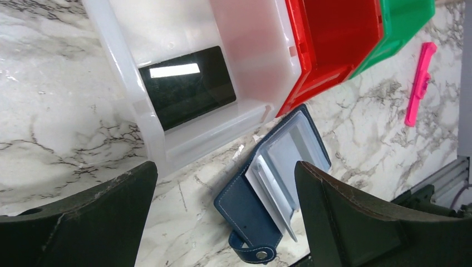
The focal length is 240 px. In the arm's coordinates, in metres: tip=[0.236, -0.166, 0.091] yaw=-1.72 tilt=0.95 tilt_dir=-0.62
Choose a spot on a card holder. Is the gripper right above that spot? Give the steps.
Card holder: at (256, 232)
Spot straight below the gripper: (181, 152)
Gap right in the picture ≈ 0.070 m
Gap up in the picture ≈ -0.085 m
Picture right, in the arm's axes = (cos(yaw), sin(yaw)) = (cos(-1.72), sin(-1.72)) = (-0.149, -0.989)
Picture up, in the arm's axes = (-sin(yaw), cos(yaw)) = (0.989, -0.149)
Move = gap right · picture right + gap up · picture up = 0.070 · (-0.149, -0.989) + (-0.085) · (0.989, -0.149) = (-0.094, -0.057) m
New position = tip + move = (0.236, -0.166) + (-0.094, -0.057) = (0.142, -0.223) m
Length of the move = √((-0.094)² + (-0.057)²) = 0.110 m
Lined up (within 0.02 m)? 0.110 ≥ 0.02, so no
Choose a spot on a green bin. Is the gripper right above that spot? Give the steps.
Green bin: at (407, 14)
Spot straight below the gripper: (181, 152)
Gap right in the picture ≈ 0.247 m
Gap up in the picture ≈ 0.151 m
Picture right, in the arm's axes = (cos(yaw), sin(yaw)) = (cos(-1.72), sin(-1.72)) = (-0.149, -0.989)
Picture up, in the arm's axes = (-sin(yaw), cos(yaw)) = (0.989, -0.149)
Move = gap right · picture right + gap up · picture up = 0.247 · (-0.149, -0.989) + 0.151 · (0.989, -0.149) = (0.113, -0.267) m
New position = tip + move = (0.236, -0.166) + (0.113, -0.267) = (0.349, -0.433) m
Length of the move = √(0.113² + (-0.267)²) = 0.290 m
Lined up (within 0.02 m)? 0.290 ≥ 0.02, so no
